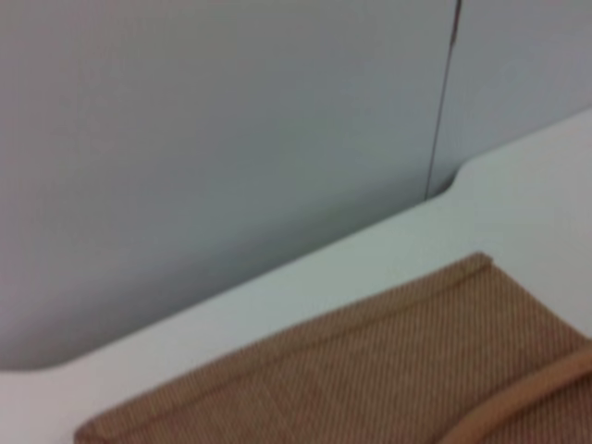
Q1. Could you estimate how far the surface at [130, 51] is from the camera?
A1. About 29 centimeters.

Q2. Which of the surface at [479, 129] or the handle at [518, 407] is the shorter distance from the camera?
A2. The handle at [518, 407].

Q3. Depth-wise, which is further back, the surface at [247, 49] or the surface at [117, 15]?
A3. The surface at [247, 49].

